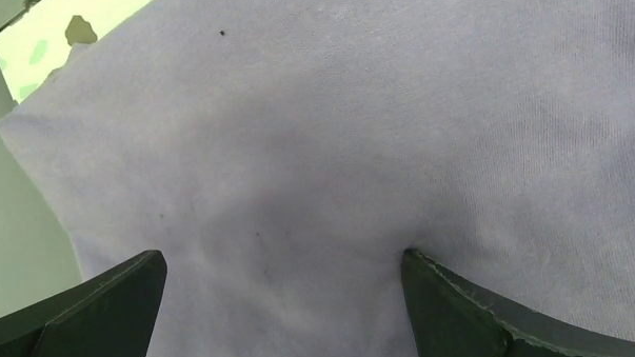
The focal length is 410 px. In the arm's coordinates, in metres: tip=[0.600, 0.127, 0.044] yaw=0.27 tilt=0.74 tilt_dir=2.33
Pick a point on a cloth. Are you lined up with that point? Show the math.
Cloth: at (425, 92)
Going straight down, the gripper lands at: (296, 247)
Offset right in the image ≈ 0.044 m
Offset up in the image ≈ 0.058 m
Image right, in the arm's axes = (cos(yaw), sin(yaw)) = (cos(0.27), sin(0.27)) = (0.964, 0.267)
Image up, in the arm's axes = (-sin(yaw), cos(yaw)) = (-0.267, 0.964)
Move = offset right × image right + offset up × image up = 0.044 × (0.964, 0.267) + 0.058 × (-0.267, 0.964) = (0.027, 0.068) m
Goal = tip + move = (0.600, 0.127) + (0.027, 0.068) = (0.627, 0.195) m
Length of the move = √(0.027² + 0.068²) = 0.073 m
Lined up (within 0.02 m)? 0.073 ≥ 0.02, so no
